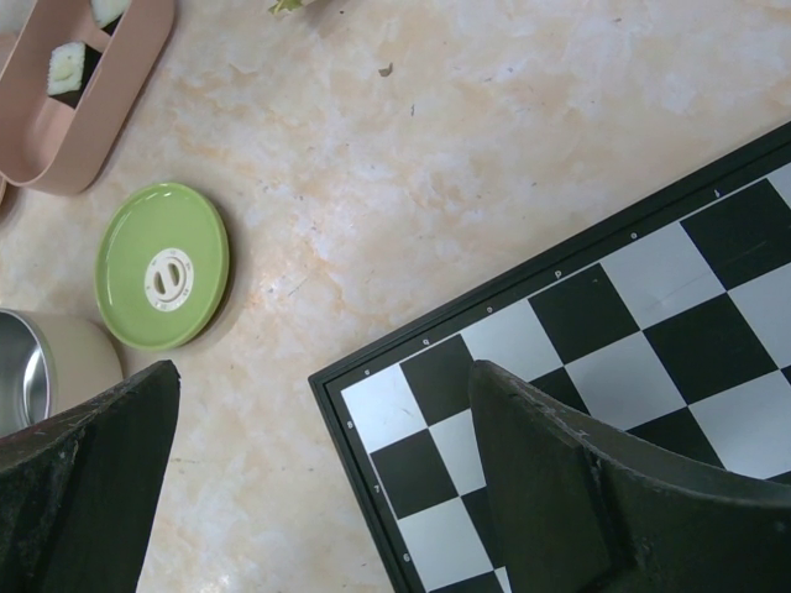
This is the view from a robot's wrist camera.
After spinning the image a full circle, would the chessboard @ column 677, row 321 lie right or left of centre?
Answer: right
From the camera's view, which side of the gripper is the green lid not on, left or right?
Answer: right
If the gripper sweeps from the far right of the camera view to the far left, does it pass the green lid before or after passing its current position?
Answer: after
